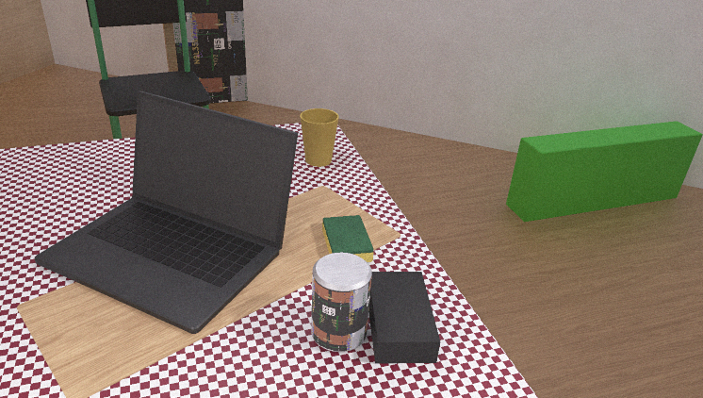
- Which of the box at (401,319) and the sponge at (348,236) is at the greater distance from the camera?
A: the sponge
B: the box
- A
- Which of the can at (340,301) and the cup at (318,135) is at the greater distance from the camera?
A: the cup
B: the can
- A
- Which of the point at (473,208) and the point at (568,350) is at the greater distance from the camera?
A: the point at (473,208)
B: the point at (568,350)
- A
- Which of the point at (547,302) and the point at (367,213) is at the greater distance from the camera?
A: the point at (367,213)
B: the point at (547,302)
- B
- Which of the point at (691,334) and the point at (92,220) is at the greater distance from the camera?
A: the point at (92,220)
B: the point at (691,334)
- B
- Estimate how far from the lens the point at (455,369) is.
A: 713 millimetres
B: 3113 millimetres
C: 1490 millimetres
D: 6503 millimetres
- A
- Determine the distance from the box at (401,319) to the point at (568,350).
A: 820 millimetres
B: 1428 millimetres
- B
